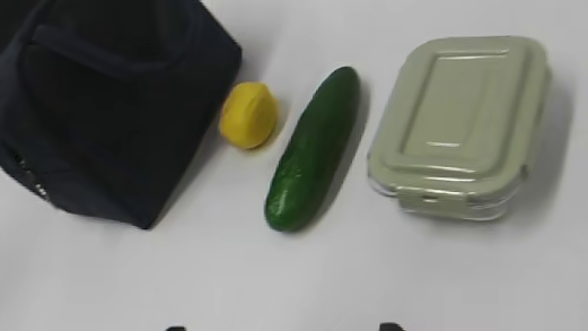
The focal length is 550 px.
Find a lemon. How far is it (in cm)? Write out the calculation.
Pixel: (248, 123)
Edge pixels: (248, 83), (248, 148)
Size in pixels = 148 - 83 = 65 px
Real size ≈ 5.8 cm
Depth = focal length · real size / size in pixels = 550 · 5.8 / 65 = 49.1 cm
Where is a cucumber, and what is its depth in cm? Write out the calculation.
Pixel: (308, 165)
Edge pixels: (291, 140), (339, 159)
Size in pixels = √((339 - 291)² + (159 - 140)²) = 52 px
Real size ≈ 4.2 cm
Depth = focal length · real size / size in pixels = 550 · 4.2 / 52 = 44.4 cm
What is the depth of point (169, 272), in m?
0.474
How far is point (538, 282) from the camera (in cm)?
35.1
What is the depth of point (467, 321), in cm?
35.6
